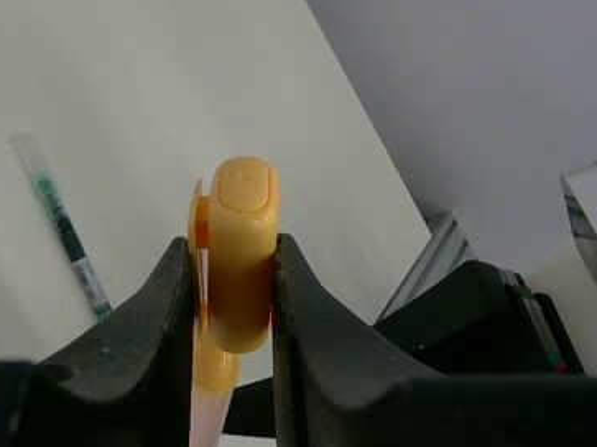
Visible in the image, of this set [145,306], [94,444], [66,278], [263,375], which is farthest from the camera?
[263,375]

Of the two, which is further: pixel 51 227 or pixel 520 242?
pixel 520 242

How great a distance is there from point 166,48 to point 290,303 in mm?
444

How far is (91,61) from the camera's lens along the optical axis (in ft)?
1.44

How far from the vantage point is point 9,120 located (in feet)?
1.23

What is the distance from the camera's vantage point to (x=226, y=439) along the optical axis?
1.429 feet

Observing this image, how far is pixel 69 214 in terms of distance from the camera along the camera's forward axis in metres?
0.39

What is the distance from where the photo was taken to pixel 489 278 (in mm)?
212

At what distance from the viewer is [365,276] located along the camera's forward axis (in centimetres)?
63.4

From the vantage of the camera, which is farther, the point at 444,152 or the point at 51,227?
the point at 444,152

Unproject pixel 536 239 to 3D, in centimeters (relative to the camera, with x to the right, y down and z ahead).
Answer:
(28.2, 1.7, 79.8)

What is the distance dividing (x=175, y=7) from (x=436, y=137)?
1.266ft

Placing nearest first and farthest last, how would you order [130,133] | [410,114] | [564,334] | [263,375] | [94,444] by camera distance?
[94,444] → [564,334] → [130,133] → [263,375] → [410,114]

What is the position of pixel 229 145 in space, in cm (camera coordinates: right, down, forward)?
(-5.8, -6.5, 53.2)

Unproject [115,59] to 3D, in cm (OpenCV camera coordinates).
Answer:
(-13.4, -12.1, 45.7)

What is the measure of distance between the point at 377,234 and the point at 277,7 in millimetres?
258

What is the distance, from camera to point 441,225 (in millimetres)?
801

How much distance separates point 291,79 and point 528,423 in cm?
62.6

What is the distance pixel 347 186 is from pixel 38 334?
37.5 cm

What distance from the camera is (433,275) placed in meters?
0.74

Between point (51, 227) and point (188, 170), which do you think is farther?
point (188, 170)

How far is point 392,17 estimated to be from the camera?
75.0cm

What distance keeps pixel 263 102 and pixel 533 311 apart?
41.6cm
